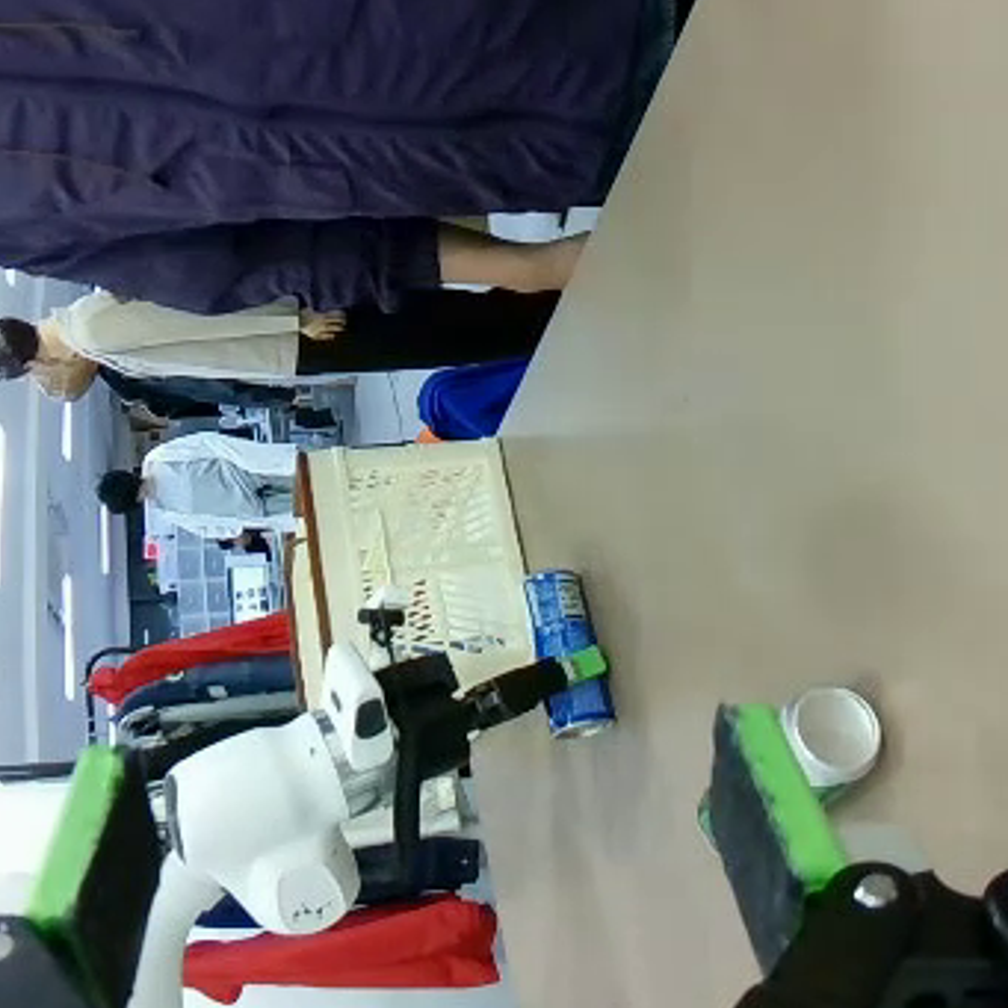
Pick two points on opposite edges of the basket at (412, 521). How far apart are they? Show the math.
True size ≈ 20.3 cm
Edges: (313, 574), (522, 560)
Size in the image = √((522 − 313)² + (574 − 560)²) = 209 px
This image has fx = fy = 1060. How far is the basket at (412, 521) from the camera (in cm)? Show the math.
Distance = focal length × true size / size in the image = 1060 × 20.3 / 209 = 103.0 cm
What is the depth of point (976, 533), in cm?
40.4
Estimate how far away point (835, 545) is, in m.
0.512
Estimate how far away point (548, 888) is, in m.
1.004
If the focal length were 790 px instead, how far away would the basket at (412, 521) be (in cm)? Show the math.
Distance = focal length × true size / size in the image = 790 × 20.3 / 209 = 76.7 cm
